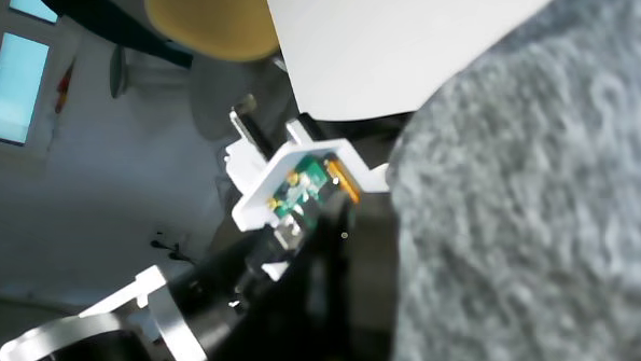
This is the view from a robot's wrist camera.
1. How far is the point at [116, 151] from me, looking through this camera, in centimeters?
225.5 cm
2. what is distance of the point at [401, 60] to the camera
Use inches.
15.3 in
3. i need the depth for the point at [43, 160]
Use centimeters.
224.7 cm
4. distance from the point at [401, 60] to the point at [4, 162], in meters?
2.158 m
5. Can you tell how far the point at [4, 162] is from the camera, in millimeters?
2227 mm
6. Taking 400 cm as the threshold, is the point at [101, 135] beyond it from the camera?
no
